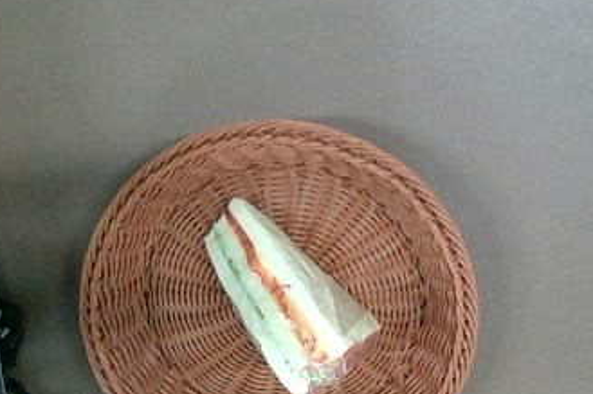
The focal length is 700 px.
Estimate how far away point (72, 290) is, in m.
0.565
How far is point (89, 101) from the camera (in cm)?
53.3
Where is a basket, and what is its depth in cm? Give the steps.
Position in the image: (152, 373)
Opposite edges: (89, 355), (468, 261)
Size in the image = √((468 − 89)² + (355 − 261)²) = 390 px
True size ≈ 28.6 cm
Distance from the camera = focal length × true size ÷ size in the image = 700 × 28.6 ÷ 390 = 51.3 cm
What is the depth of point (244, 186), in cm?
53.0
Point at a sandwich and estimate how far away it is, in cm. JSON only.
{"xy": [289, 301], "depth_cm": 46.0}
